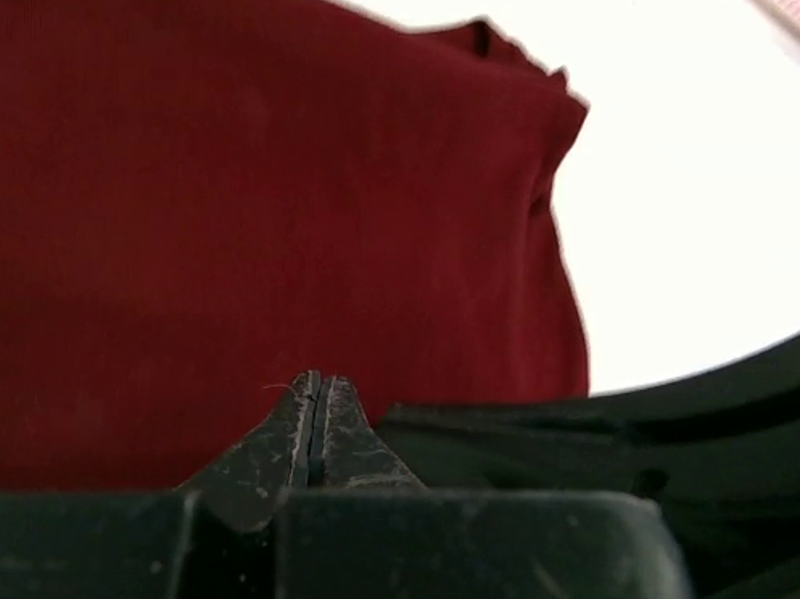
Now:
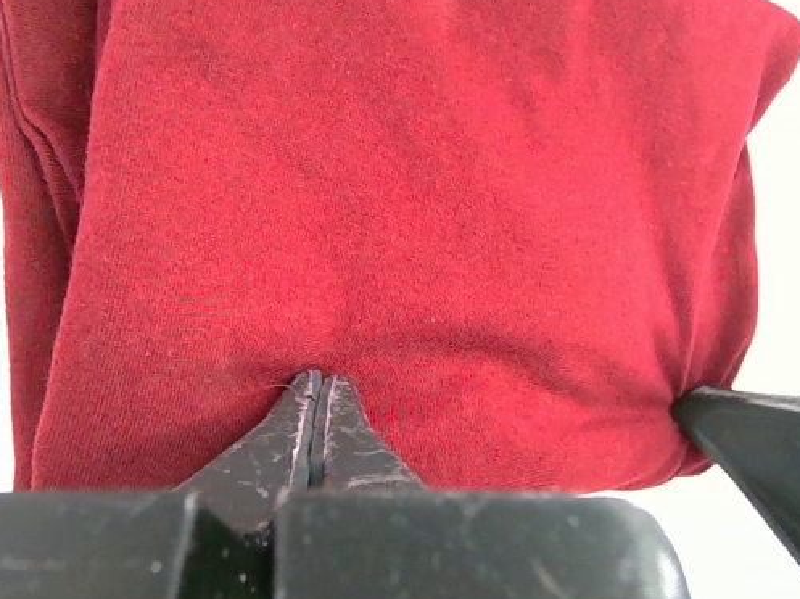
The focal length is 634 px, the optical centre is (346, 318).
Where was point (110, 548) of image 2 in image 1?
on the gripper
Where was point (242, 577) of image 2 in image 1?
on the gripper
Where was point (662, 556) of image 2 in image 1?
on the gripper
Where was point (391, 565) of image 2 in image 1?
on the gripper
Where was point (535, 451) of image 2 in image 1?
hidden
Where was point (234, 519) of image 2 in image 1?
on the gripper
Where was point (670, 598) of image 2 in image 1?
on the gripper
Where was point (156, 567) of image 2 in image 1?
on the gripper
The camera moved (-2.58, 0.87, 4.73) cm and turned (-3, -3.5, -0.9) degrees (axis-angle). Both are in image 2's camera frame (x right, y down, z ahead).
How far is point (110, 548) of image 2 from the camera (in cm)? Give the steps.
In image 1: it moves with the camera, so can't triangulate
Estimated depth ~ 3.3 cm
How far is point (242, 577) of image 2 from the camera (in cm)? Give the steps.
In image 1: it moves with the camera, so can't triangulate
Estimated depth ~ 4.8 cm
